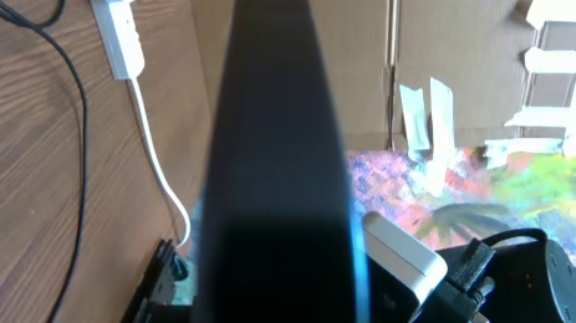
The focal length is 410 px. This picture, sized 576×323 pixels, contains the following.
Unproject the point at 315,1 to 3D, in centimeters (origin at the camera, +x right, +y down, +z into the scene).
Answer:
(5.7, -33.6, 83.6)

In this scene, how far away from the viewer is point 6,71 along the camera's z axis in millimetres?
350

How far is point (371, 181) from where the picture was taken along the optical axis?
1.05 m

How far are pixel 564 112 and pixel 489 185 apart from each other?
235mm

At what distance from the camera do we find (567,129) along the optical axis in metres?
0.94

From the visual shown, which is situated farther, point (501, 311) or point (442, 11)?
point (442, 11)

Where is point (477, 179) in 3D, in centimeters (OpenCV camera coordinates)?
(47.0, 4.4, 102.4)

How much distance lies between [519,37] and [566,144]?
0.990 ft

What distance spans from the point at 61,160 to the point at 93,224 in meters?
0.10

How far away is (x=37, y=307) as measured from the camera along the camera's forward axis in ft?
1.27

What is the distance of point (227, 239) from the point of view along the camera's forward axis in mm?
44

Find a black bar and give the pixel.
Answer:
[274,142]

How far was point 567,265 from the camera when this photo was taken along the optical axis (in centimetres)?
24.3

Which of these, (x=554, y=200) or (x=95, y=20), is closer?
(x=95, y=20)

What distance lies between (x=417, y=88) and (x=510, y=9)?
23.8 cm

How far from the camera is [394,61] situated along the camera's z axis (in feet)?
2.91

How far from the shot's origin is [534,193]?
3.389 feet
